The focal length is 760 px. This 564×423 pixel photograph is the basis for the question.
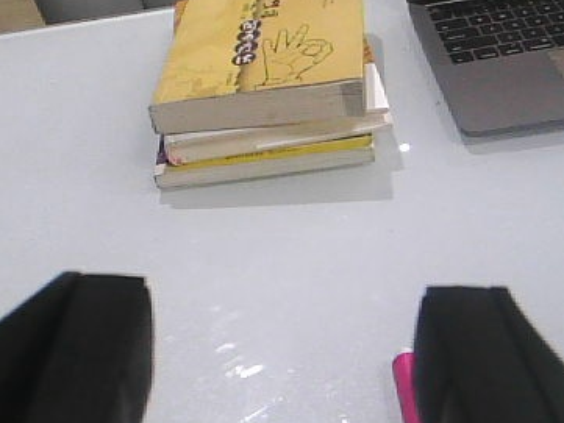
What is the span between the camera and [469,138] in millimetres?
531

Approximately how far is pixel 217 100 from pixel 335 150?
0.282ft

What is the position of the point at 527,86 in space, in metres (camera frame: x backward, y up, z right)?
(-0.550, 0.091, 0.178)

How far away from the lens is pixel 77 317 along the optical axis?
0.103 meters

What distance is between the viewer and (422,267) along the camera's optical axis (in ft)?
1.462

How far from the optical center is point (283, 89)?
0.493 meters

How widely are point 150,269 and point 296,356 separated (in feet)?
0.390

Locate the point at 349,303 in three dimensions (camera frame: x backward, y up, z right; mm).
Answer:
(-434, -51, 38)

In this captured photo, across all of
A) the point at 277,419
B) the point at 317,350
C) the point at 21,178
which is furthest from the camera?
the point at 21,178

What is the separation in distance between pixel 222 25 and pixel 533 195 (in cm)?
26.2

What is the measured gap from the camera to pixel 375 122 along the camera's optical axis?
0.520 m

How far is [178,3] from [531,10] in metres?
0.305

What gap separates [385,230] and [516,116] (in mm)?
136

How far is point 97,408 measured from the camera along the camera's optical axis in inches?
3.45

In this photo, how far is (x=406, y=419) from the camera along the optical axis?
364 mm

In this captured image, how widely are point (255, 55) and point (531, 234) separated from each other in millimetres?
221

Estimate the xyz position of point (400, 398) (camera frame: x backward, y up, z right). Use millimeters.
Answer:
(-371, -88, 56)

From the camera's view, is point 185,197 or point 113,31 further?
point 113,31

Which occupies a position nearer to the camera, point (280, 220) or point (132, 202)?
point (280, 220)

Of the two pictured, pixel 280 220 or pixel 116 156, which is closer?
pixel 280 220

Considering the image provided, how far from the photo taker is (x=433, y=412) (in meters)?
0.101

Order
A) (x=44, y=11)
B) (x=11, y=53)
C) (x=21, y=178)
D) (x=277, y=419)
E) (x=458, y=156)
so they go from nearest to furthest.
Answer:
(x=277, y=419), (x=458, y=156), (x=21, y=178), (x=11, y=53), (x=44, y=11)

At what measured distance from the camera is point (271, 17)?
57.1cm
